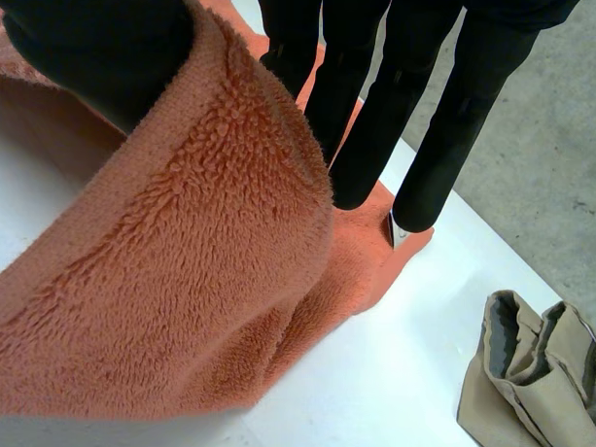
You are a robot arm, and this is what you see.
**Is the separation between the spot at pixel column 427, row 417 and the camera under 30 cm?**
Yes

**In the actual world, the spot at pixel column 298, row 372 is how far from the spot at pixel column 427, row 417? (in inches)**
About 3.4 in

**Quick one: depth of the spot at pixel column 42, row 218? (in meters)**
About 0.159 m

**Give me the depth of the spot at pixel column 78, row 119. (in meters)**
About 0.207 m

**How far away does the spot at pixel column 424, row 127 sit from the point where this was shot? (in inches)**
About 23.9 in

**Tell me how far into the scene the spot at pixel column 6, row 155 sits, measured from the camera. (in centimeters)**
About 16.9 cm

